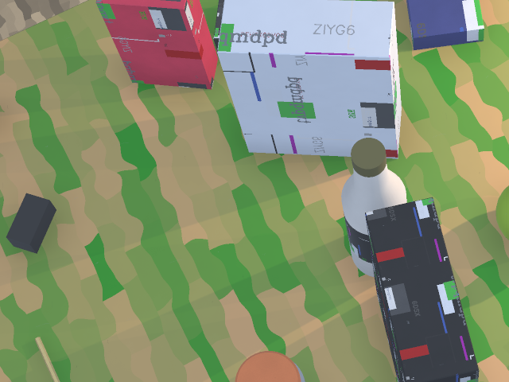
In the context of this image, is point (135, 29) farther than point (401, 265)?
Yes

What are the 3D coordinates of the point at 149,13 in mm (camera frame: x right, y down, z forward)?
(-105, -176, 1311)

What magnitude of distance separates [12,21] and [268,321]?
135.2 centimetres

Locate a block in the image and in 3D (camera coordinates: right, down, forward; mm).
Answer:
(31,223), at (-233, 34, 1378)

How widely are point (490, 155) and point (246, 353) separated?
32.6 centimetres

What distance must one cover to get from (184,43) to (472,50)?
31.4 centimetres

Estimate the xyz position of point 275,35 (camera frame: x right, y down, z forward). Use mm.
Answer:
(19, -143, 1209)

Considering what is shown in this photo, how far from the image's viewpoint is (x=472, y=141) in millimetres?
1377

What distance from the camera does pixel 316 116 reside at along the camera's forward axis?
1310mm

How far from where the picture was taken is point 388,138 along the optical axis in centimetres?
133.7

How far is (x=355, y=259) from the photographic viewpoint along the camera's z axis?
131.9cm

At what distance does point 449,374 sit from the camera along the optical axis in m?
1.063

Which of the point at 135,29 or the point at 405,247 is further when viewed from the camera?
the point at 135,29

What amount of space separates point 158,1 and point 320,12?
0.585 ft

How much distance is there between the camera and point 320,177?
1384 mm

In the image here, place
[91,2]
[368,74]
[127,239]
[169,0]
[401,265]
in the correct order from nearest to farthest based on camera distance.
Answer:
1. [401,265]
2. [368,74]
3. [169,0]
4. [127,239]
5. [91,2]

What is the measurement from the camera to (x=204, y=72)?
1.409 m

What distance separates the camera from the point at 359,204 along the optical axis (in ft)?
3.905
